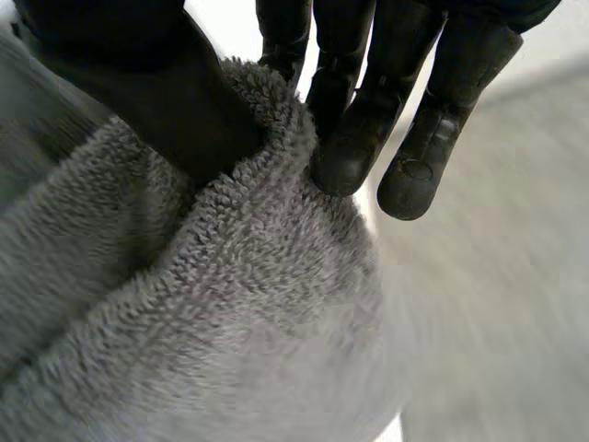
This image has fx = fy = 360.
The camera depth at the spot at pixel <491, 119> is 74.5 centimeters.
The segment joining the spot at pixel <422, 361> and the spot at pixel <430, 375> has a length of 2.4 centimeters.
For the spot at pixel <497, 393> versus the spot at pixel <534, 192>, the deeper object is the spot at pixel <534, 192>.
The estimated depth of the spot at pixel <422, 361> from the camera is 60.6 centimeters.
Relative to the camera, the spot at pixel <442, 297> sits at a depth of 63.7 centimeters.
The depth of the spot at pixel <433, 264> is 67.1 centimeters.
The spot at pixel <430, 375> is at a depth of 59.2 centimeters.
